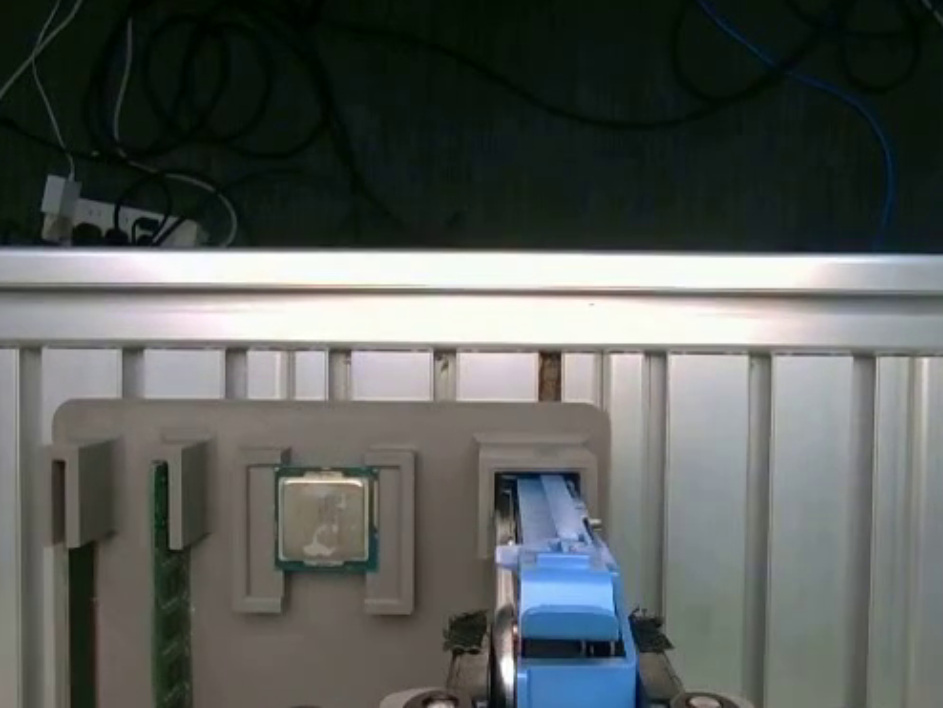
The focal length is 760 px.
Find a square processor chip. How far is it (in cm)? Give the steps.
Pixel: (325, 521)
Endpoints: (275, 519), (375, 519)
Apparent size = 375 - 275 = 100 px
Actual size ≈ 3.5 cm
Distance = focal length × actual size / apparent size = 760 × 3.5 / 100 = 26.6 cm
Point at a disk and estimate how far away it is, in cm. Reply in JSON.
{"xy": [564, 626], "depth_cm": 13.4}
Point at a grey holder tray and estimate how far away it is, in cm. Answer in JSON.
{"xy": [331, 432], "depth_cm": 27.7}
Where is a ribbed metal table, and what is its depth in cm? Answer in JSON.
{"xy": [846, 521], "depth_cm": 28.6}
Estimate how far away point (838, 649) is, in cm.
28.6
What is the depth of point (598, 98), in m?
1.08
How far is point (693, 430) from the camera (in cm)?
28.5
